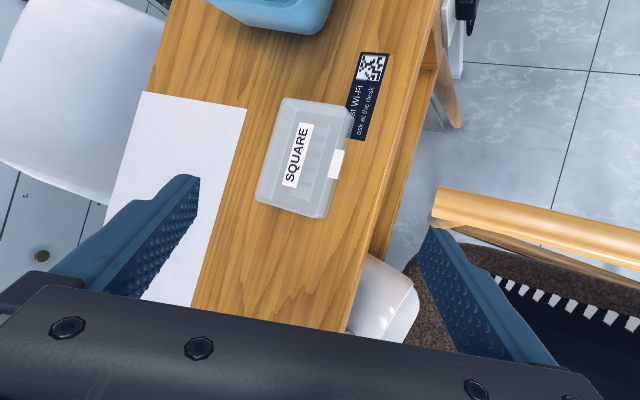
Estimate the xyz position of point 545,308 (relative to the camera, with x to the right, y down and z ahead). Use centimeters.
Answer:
(25.1, 12.1, 36.4)

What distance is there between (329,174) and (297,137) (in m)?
0.057

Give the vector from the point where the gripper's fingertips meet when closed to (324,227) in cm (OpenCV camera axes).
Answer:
(0.7, 2.1, 21.1)

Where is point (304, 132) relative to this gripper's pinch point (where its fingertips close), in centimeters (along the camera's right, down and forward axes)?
(-1.4, -8.2, 19.7)

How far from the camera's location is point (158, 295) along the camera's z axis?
0.445 meters

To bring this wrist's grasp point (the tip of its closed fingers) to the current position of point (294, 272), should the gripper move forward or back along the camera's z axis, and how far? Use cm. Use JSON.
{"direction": "forward", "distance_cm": 21.8}

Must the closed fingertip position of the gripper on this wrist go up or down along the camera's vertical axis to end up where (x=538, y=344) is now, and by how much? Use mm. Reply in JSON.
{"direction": "down", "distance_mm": 33}

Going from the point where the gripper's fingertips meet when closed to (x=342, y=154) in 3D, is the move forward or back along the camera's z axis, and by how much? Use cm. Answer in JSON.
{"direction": "forward", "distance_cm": 17.8}

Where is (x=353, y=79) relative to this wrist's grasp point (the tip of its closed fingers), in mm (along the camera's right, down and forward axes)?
(40, -146, 218)

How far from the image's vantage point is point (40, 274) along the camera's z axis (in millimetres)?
72

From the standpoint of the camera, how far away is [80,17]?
0.617 m

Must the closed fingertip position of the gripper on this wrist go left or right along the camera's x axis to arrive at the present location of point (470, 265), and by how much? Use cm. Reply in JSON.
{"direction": "right", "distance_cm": 6.1}

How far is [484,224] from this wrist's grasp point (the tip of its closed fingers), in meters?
0.201

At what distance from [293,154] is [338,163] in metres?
0.053

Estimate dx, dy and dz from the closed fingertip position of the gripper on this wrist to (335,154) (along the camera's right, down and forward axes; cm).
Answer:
(1.8, -5.6, 18.1)

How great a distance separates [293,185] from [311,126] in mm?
65

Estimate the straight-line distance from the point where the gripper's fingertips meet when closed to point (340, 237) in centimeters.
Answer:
20.6

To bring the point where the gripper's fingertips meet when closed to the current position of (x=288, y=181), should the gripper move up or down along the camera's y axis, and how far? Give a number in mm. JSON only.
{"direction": "up", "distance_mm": 30}

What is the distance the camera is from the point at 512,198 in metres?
0.953

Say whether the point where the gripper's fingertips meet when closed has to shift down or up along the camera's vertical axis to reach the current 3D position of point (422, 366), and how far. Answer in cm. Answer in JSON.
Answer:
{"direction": "down", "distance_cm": 2.2}
